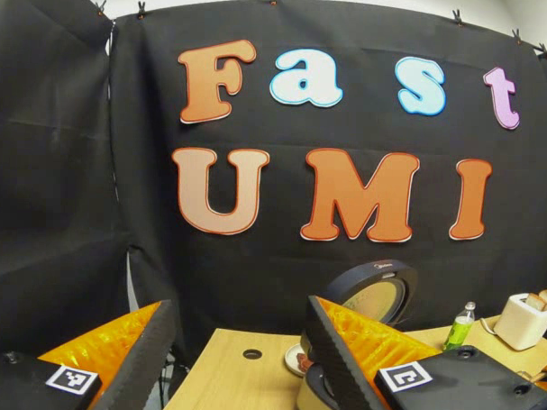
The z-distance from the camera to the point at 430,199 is 0.862m.
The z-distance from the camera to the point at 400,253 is 0.886m.
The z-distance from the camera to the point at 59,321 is 0.565m.
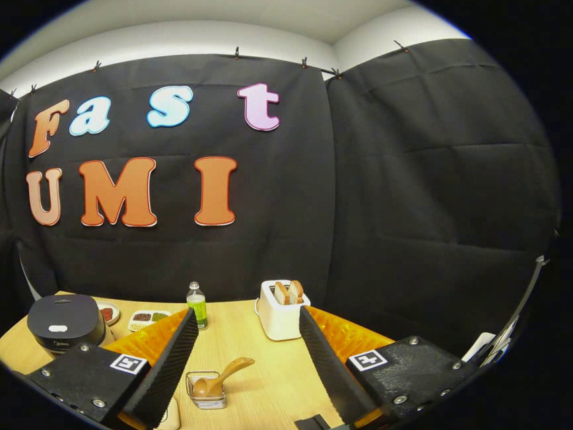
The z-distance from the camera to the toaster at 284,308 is 0.533m.
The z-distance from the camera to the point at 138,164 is 0.662m.
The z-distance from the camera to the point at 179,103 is 0.692m.
